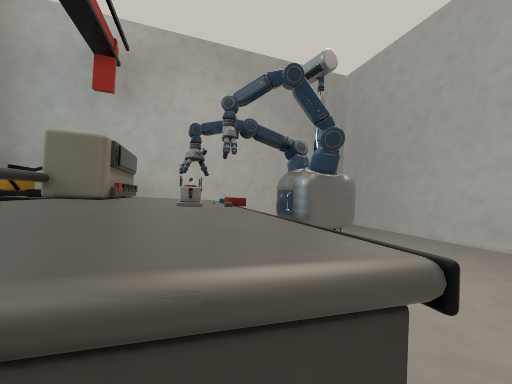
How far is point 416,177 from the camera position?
250.77 inches

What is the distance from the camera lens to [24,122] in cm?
614.2

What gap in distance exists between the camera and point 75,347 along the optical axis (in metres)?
0.17

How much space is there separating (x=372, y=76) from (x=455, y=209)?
5.39 metres

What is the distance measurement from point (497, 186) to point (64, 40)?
11590 mm

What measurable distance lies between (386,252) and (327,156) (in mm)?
784

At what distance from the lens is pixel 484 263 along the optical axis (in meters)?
3.63

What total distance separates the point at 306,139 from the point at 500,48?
529.0 cm

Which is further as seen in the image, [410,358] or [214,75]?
[214,75]

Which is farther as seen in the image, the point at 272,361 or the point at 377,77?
the point at 377,77

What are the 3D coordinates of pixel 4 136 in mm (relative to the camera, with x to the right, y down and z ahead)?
(-6793, -1499, 6011)

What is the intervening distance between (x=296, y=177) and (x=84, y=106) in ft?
26.16

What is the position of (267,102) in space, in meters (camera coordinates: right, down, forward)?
(0.431, -3.353, 8.336)

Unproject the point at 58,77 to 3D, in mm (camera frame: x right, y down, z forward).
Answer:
(-5663, -3283, 6381)

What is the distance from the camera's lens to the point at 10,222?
0.42 metres

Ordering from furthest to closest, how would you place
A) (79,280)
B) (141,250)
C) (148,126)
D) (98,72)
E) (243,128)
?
1. (148,126)
2. (98,72)
3. (243,128)
4. (141,250)
5. (79,280)

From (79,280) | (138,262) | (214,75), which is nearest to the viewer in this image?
(79,280)

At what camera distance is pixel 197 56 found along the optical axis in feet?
24.82

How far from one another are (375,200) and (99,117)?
30.326 ft

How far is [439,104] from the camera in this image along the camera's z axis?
5883 mm

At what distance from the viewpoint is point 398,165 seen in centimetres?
692.8

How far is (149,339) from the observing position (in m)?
0.19

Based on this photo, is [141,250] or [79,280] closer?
[79,280]
